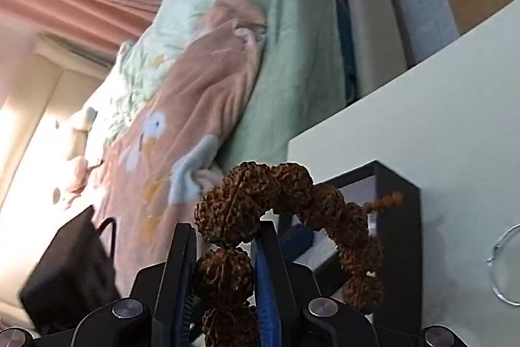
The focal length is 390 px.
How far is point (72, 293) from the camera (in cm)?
13.6
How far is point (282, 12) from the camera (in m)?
0.657
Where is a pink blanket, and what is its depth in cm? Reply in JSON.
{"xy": [153, 174], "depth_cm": 60.6}
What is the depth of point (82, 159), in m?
1.562
